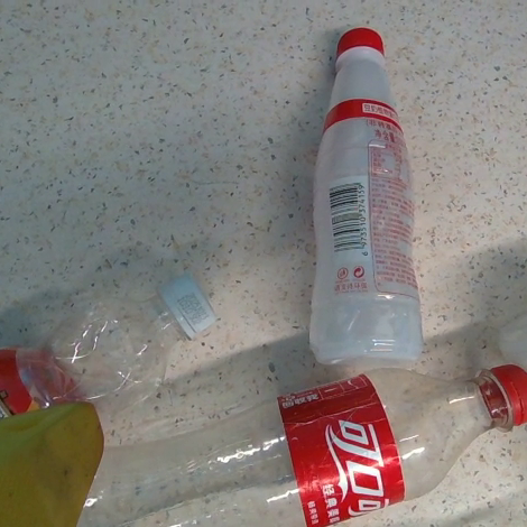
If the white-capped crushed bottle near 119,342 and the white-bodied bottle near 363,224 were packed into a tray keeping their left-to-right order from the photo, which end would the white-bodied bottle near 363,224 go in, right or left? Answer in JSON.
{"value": "right"}
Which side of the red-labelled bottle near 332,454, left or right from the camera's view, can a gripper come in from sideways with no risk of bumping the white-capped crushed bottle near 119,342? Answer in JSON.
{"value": "right"}
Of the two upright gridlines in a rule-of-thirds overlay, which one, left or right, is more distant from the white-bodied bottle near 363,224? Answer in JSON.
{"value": "left"}
